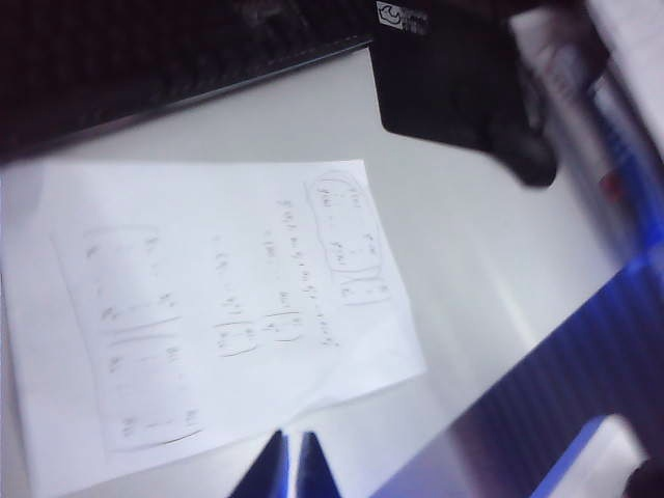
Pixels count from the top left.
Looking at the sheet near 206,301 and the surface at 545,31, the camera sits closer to the sheet near 206,301.
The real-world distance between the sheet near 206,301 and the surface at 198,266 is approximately 0.028 m.
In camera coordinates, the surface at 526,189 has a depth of 0.575 m.
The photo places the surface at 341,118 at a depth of 0.475 m.
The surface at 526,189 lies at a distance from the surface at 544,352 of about 0.195 m.
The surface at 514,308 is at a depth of 0.493 m.
